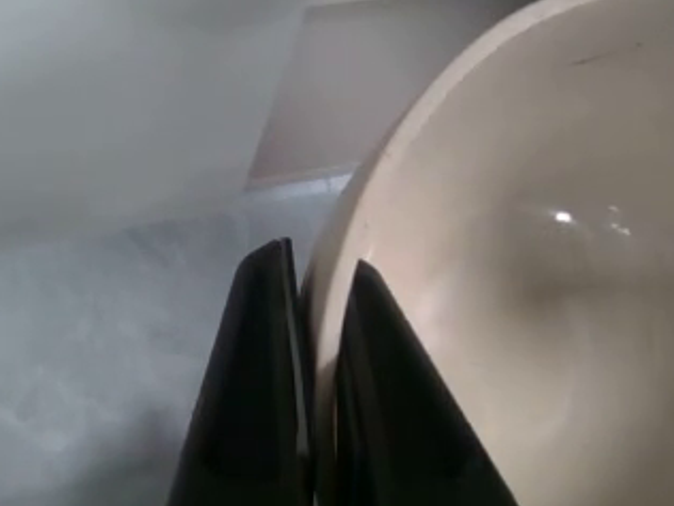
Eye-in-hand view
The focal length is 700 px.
> Say the depth of the surface at (x=606, y=323). Give it in centimetres. Return JSON.
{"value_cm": 17.4}
> Need to know how much deeper the surface at (x=154, y=201) is than the surface at (x=158, y=39). Give it in centimetres. Return JSON.
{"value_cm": 23.9}
> How distant is the surface at (x=158, y=39) from the surface at (x=267, y=227)? Give it in centimetres. Return JSON.
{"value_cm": 40.1}
> need distance the surface at (x=163, y=60) to the surface at (x=606, y=323)
Give it in centimetres. Return JSON.
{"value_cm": 25.2}
> How far away from the viewer does the surface at (x=267, y=227) sit? Give it in centimetres. Return JSON.
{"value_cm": 71.6}
